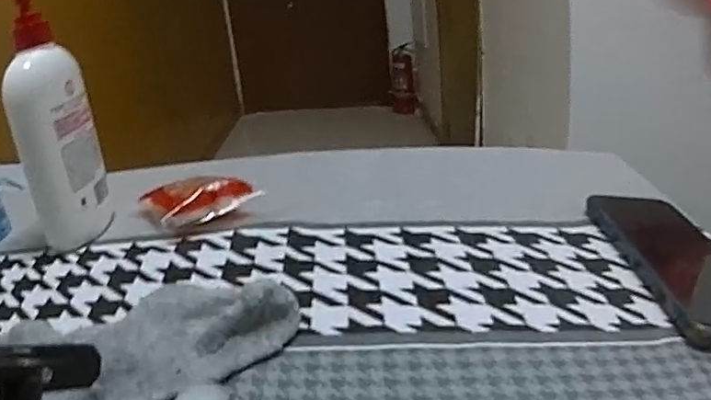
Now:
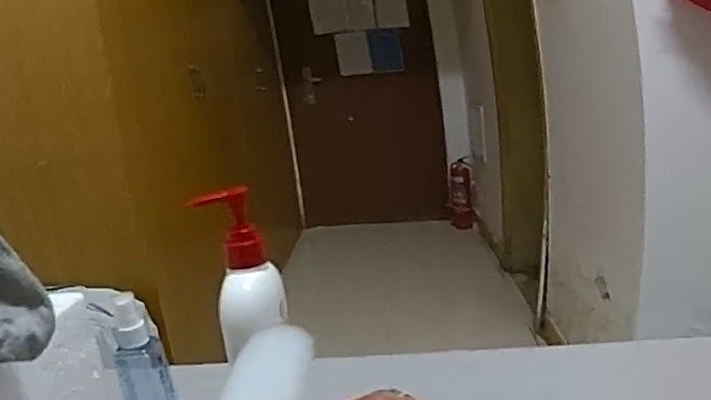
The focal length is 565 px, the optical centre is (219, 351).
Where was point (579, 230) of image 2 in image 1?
[510, 103]
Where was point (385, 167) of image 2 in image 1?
[325, 53]
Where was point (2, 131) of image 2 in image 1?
out of view
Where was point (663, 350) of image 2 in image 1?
[542, 156]
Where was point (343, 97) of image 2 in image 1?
out of view
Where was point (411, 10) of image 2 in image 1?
out of view
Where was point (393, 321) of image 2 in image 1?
hidden
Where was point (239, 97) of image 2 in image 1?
out of view
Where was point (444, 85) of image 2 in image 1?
out of view
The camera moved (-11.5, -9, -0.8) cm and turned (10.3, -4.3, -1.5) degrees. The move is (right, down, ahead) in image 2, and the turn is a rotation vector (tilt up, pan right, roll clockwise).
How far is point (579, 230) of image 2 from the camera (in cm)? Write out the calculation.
In image 1: (510, 103)
Lens distortion: too large to triangulate
Depth ≈ 148.3 cm
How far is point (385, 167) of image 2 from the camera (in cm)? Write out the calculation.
In image 1: (325, 53)
Lens distortion: too large to triangulate
Depth ≈ 358.9 cm
